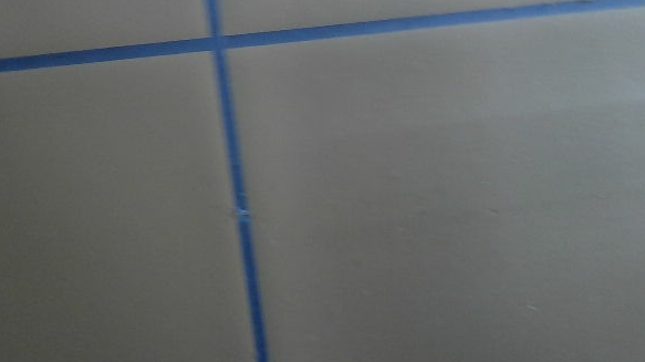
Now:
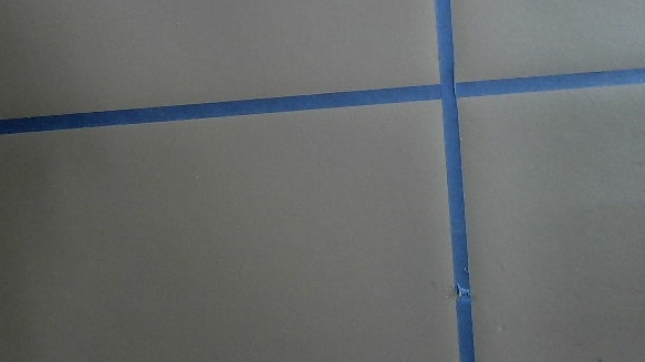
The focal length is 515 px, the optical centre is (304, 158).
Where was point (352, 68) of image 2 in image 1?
[133, 28]
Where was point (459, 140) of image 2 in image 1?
[229, 86]
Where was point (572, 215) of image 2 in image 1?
[326, 144]
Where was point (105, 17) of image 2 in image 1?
out of view
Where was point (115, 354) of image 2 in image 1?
out of view
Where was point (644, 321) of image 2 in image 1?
[390, 228]
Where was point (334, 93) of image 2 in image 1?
[119, 51]
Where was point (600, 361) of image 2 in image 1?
[356, 262]
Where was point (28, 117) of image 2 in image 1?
out of view
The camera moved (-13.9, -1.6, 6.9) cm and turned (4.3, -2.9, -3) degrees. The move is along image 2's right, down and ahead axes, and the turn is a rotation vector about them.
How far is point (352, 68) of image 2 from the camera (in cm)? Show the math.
Same point in image 1: (133, 28)
Lens distortion: small
Without the rotation = (133, 28) rotated by (-4.3, 2.9, 3) degrees = (170, 62)
Parallax in x = 170 − 352 = -182 px
Pixels from centre = 170 − 304 = -134 px
Depth = (focal length × move right − pixels from centre × move ahead) / parallax = (515 × (-13.9) − (-134) × 6.9) / (-182) = (-7158.5 − (-924.6)) / (-182) = -6233.9 / (-182) = 34.3 cm
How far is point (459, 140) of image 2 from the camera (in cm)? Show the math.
Same point in image 1: (229, 86)
Lens distortion: small
Without the rotation = (229, 86) rotated by (-4.3, 2.9, 3) degrees = (259, 122)
Parallax in x = 259 − 459 = -200 px
Pixels from centre = 259 − 304 = -45 px
Depth = (focal length × move right − pixels from centre × move ahead) / parallax = (515 × (-13.9) − (-45) × 6.9) / (-200) = (-7158.5 − (-310.5)) / (-200) = -6848 / (-200) = 34.2 cm
